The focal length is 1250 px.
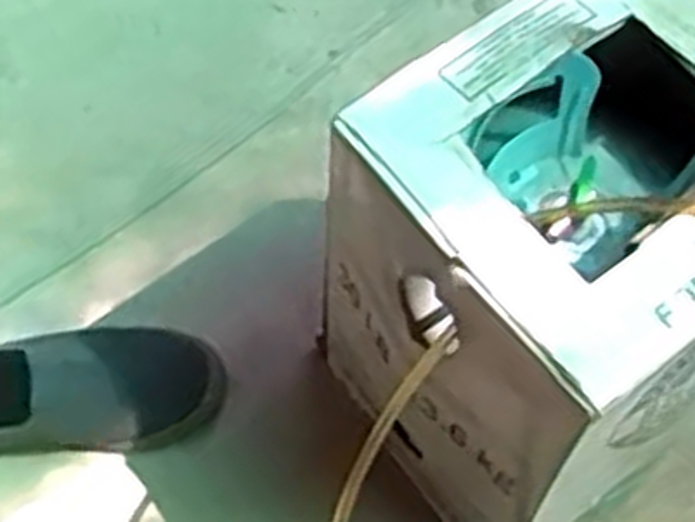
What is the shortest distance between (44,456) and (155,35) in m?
0.445

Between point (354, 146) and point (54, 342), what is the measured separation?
0.452 metres

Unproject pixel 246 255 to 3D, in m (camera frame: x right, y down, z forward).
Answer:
(-0.091, -0.005, 1.150)

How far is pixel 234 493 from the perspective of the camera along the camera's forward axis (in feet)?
3.501

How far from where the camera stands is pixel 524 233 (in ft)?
2.354

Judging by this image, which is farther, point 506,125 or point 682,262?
point 506,125

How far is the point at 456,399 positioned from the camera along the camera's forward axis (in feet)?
2.672

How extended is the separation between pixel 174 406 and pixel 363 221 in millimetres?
343

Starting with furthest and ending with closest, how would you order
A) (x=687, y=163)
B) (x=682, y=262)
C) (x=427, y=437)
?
(x=427, y=437) > (x=687, y=163) > (x=682, y=262)

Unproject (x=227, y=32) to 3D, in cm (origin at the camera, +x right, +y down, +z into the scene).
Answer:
(-12.2, -23.4, 127.2)

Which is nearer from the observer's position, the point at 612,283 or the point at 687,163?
the point at 612,283

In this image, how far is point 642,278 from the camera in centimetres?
69.9

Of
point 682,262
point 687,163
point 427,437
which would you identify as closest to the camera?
point 682,262

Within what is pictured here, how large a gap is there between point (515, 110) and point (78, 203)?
516 millimetres

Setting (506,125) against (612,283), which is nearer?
(612,283)

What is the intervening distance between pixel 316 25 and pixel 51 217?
32.4cm

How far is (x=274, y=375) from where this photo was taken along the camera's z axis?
1.108 m

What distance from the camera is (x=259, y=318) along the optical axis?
3.699ft

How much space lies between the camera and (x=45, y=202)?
1.193m

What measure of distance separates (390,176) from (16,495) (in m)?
0.521

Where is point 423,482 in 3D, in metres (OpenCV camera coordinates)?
(0.064, 0.183, 1.045)

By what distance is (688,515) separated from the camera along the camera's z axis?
1.036 m

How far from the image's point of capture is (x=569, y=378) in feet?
2.233
